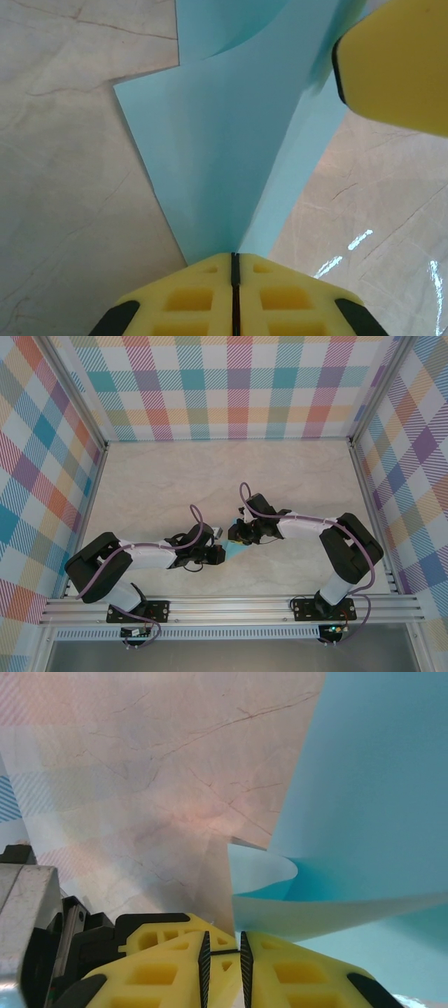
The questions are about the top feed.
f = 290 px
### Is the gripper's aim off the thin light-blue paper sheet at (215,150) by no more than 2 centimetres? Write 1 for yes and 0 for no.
0

